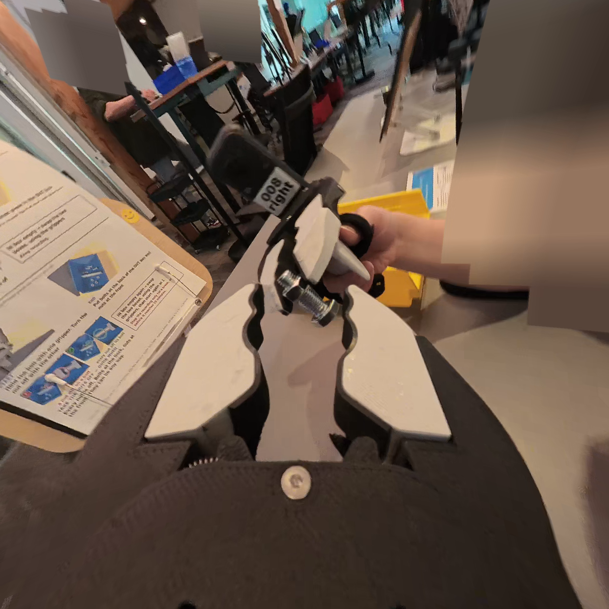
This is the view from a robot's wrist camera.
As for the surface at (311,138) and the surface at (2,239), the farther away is the surface at (311,138).
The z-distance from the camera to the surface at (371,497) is 48mm.
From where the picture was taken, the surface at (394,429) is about 63mm away.
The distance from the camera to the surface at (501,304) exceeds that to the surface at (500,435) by 322mm.
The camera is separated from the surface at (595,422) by 264mm.
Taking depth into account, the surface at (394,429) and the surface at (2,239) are 508mm apart.
